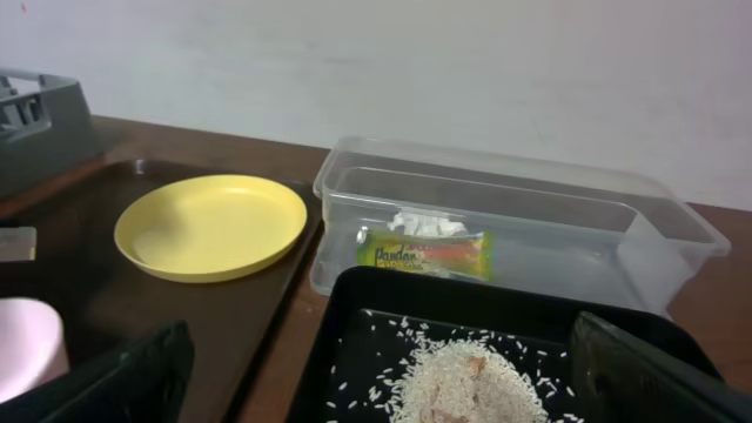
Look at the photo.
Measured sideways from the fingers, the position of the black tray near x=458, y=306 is 6.8 cm to the right.
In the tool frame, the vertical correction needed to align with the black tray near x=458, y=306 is 12.7 cm down.
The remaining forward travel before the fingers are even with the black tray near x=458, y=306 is 17.5 cm.
